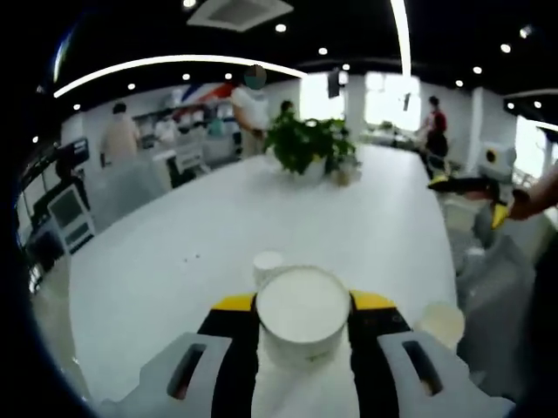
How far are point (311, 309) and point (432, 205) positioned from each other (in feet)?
2.438

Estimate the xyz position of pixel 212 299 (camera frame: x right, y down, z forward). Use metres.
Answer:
(-0.166, 0.163, 0.303)

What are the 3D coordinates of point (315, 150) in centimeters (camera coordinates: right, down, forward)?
(6.3, -24.4, 67.7)

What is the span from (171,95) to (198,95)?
852 mm

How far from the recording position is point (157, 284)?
0.313 metres

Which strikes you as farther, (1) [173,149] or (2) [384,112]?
(2) [384,112]

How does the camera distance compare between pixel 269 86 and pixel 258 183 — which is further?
pixel 269 86

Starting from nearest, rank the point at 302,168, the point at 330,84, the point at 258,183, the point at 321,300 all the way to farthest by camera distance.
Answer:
the point at 321,300
the point at 302,168
the point at 258,183
the point at 330,84

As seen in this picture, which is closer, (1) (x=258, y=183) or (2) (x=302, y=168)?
(2) (x=302, y=168)

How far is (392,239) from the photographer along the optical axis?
0.443m

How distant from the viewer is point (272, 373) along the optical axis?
7.49 inches

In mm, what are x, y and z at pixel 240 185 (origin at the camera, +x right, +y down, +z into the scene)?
(-261, -127, 797)

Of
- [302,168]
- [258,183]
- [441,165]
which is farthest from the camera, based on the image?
[441,165]

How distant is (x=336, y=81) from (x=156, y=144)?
4231 millimetres

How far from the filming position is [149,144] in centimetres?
315.8

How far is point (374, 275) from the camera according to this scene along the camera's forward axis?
347 mm

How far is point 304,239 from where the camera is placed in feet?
1.521

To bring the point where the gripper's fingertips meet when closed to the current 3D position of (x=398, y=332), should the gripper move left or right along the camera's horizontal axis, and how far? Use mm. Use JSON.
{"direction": "right", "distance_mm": 45}

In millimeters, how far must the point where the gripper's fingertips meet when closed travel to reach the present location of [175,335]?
285

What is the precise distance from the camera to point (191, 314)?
265mm

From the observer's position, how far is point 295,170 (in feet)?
2.345

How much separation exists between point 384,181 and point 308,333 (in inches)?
34.21

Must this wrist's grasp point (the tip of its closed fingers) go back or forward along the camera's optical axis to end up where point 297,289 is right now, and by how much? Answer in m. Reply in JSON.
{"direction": "back", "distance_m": 0.025}

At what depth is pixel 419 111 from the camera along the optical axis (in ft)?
11.666

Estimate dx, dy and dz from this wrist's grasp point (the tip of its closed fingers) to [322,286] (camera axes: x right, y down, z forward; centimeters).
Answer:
(1.6, -0.9, -2.3)

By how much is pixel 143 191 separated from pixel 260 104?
116.6 cm

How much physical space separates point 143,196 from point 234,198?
0.543m
